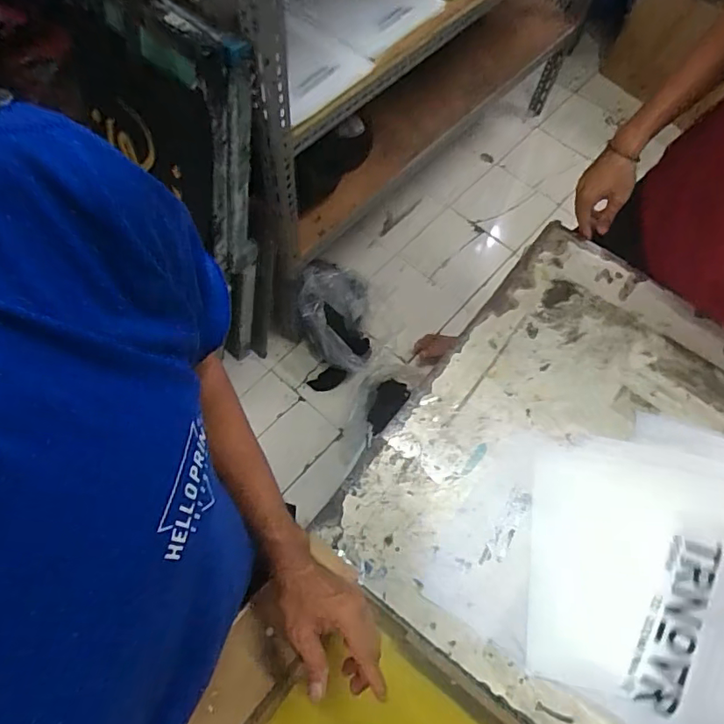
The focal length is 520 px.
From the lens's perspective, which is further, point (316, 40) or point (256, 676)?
point (316, 40)

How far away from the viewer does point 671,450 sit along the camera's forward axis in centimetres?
68.5

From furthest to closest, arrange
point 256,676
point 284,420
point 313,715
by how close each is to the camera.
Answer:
point 284,420, point 313,715, point 256,676

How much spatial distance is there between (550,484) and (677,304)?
0.378 meters

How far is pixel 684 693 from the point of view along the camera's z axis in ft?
1.825

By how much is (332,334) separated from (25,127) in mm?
1130

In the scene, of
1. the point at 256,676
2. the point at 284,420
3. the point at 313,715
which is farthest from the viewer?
the point at 284,420

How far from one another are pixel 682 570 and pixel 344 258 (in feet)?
4.466

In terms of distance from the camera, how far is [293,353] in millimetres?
1563

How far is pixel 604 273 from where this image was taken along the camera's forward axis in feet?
2.690

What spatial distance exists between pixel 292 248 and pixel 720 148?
82.9 cm

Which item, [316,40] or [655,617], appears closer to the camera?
[655,617]

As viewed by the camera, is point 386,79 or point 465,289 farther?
point 465,289

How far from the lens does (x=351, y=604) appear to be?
1.657ft

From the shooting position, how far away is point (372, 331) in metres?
1.527

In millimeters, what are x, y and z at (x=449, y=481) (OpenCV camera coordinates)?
(113, 154, 667)

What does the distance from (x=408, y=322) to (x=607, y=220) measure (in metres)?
0.877

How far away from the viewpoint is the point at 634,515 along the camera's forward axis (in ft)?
2.125

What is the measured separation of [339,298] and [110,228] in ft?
4.197

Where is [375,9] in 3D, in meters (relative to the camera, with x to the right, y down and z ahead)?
(0.029, -0.762, 1.117)

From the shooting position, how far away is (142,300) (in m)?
0.248

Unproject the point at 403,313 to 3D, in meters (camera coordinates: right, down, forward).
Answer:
(0.135, -0.158, 1.678)

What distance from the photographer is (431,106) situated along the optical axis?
58.21 inches
